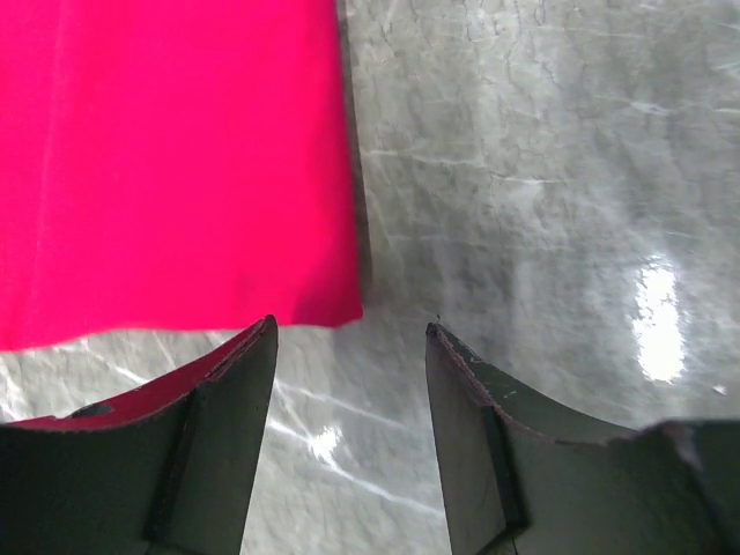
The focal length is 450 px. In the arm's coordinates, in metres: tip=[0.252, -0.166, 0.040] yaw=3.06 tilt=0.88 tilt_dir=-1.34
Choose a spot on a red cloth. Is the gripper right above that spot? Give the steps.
Red cloth: pixel (176, 190)
Where the gripper would land: (383, 320)
Gap right in the picture ≈ -0.096 m
Gap up in the picture ≈ 0.054 m
Picture right, in the arm's axes = (cos(yaw), sin(yaw)) = (cos(3.06), sin(3.06)) = (-0.997, 0.082)
Picture up, in the arm's axes = (-sin(yaw), cos(yaw)) = (-0.082, -0.997)
Move = gap right · picture right + gap up · picture up = -0.096 · (-0.997, 0.082) + 0.054 · (-0.082, -0.997) = (0.091, -0.062) m
Target = tip + move = (0.252, -0.166) + (0.091, -0.062) = (0.343, -0.228) m
Length of the move = √(0.091² + (-0.062)²) = 0.110 m
Lined up (within 0.02 m)? 0.110 ≥ 0.02, so no
